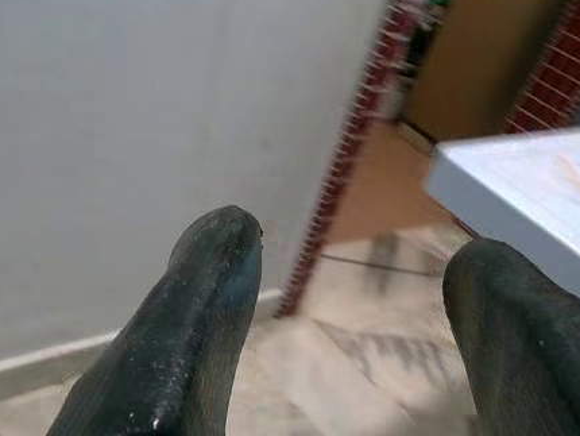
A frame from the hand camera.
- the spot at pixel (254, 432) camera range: 1.028 m
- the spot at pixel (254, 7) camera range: 0.785 m
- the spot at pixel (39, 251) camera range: 0.824 m
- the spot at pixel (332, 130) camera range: 1.005 m
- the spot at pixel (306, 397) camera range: 1.129 m
